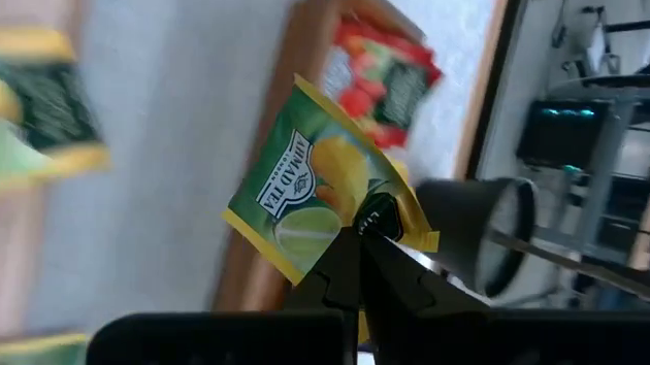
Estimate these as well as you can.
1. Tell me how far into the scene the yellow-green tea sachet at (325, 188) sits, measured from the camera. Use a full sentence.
In this image, the depth of the yellow-green tea sachet at (325, 188) is roughly 107 mm.
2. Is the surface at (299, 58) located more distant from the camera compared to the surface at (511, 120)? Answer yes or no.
no
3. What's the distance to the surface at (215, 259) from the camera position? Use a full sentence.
The camera sees the surface at (215, 259) at a depth of 230 mm.
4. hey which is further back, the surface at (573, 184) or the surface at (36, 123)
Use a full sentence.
Comparing the surface at (36, 123) and the surface at (573, 184), the more distant object is the surface at (573, 184).
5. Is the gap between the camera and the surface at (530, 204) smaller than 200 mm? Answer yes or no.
no
